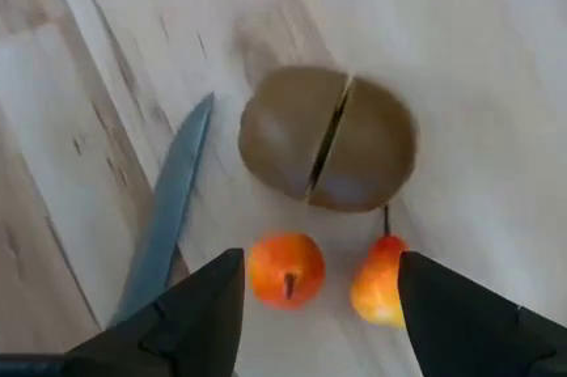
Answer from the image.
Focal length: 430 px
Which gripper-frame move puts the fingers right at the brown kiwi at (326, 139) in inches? Right by 0.1 inches, up by 1.1 inches and forward by 1.8 inches.
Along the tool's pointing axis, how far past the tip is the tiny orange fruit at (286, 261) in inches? 1.7 inches.
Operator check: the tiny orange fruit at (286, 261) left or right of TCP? Left.
